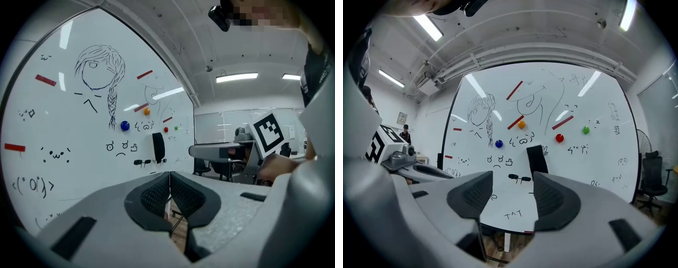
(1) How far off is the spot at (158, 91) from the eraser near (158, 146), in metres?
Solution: The direct distance between the eraser near (158, 146) and the spot at (158, 91) works out to 0.276 meters.
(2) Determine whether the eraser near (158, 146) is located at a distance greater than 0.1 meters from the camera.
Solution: yes
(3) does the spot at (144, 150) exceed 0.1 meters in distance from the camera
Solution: yes
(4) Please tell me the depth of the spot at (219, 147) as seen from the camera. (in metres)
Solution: By my estimate, the spot at (219, 147) is 0.126 meters from the camera.
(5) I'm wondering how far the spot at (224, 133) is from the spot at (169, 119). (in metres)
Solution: The spot at (169, 119) and the spot at (224, 133) are 2.820 meters apart.
